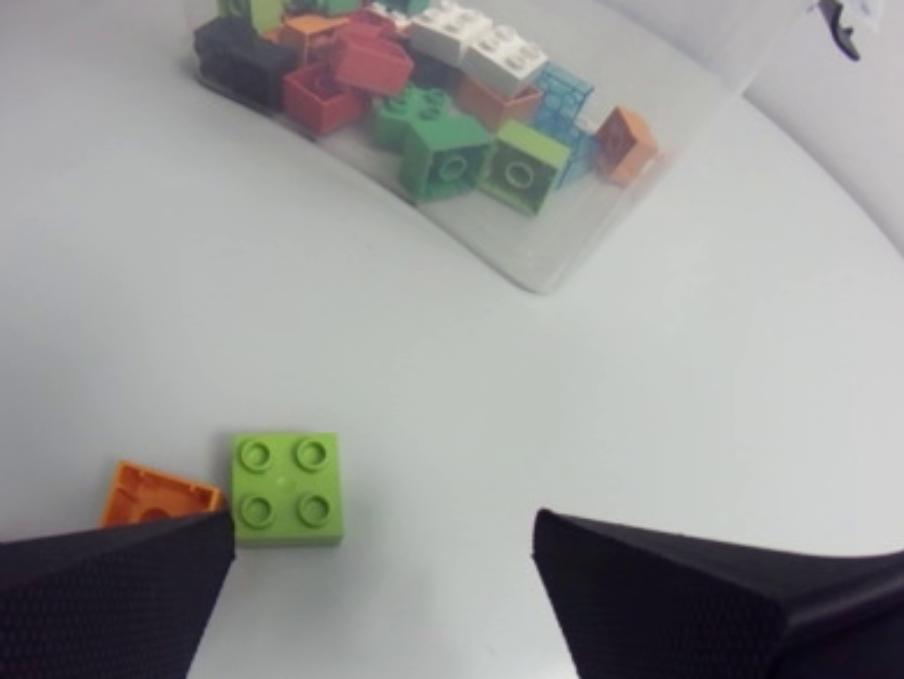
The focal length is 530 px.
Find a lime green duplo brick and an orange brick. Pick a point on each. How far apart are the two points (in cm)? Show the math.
Lime green duplo brick: pixel (284, 463), depth: about 15.0 cm
Orange brick: pixel (149, 496), depth: about 14.1 cm
Gap across the image: about 4.1 cm
Depth gap = 15.0 - 14.1 = 0.9 cm
Total distance = sqrt(gap across the image^2 + depth gap^2) = sqrt(4.1^2 + 0.9^2) = 4.2 cm
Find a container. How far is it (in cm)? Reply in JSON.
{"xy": [668, 52], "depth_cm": 9.9}
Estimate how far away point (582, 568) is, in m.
0.084
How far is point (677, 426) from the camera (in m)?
0.198
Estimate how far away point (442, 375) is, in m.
0.191
